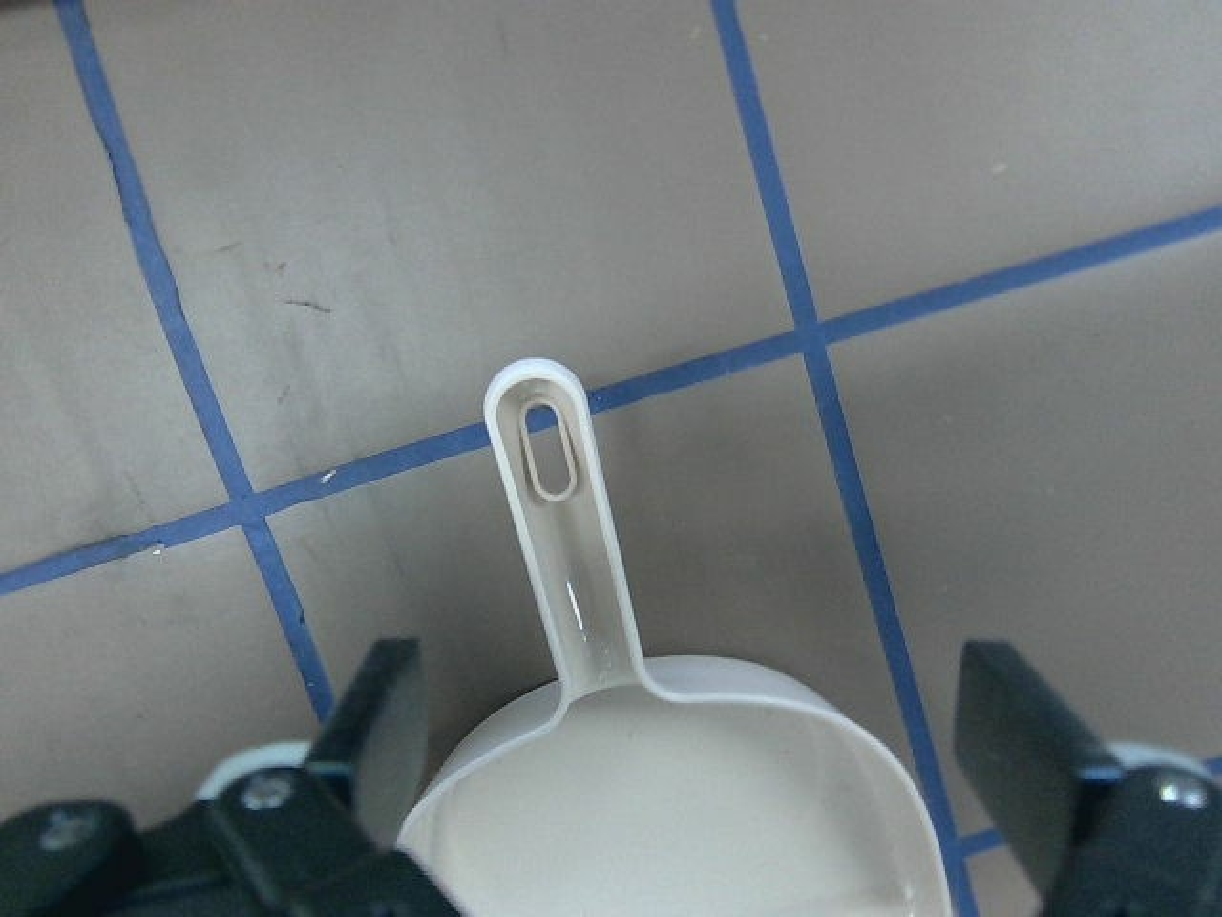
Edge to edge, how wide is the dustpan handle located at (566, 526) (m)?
It's about 0.038 metres across.
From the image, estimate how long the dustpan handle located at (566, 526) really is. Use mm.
Looks like 137 millimetres.
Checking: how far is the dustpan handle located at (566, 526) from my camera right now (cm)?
Close to 35.8 centimetres.
